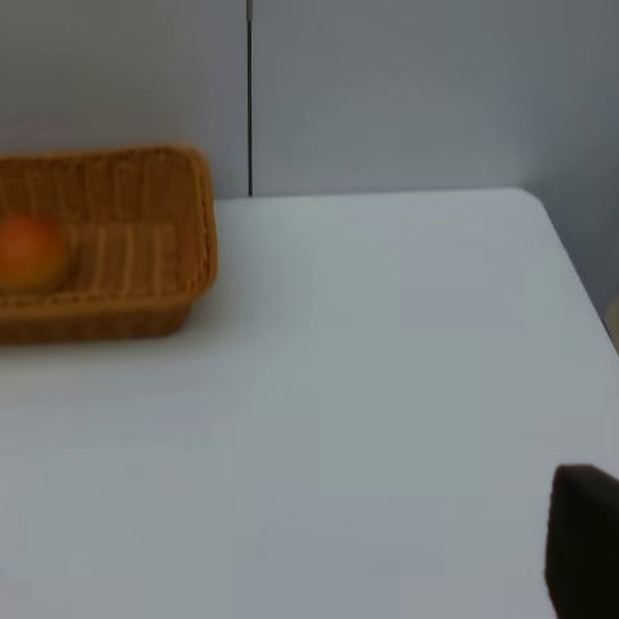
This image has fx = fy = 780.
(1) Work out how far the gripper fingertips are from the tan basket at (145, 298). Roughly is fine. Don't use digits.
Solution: Forty-four centimetres.
